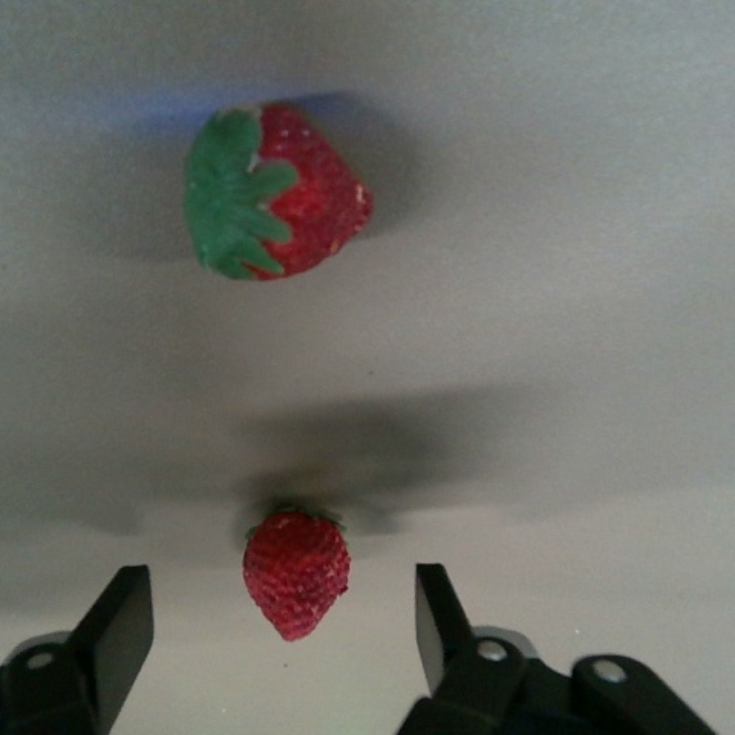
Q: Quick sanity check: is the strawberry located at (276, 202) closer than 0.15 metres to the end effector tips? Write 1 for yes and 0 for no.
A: 1
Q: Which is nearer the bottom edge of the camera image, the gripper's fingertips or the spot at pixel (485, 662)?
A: the spot at pixel (485, 662)
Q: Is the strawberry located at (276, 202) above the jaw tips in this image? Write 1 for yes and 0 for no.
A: 1
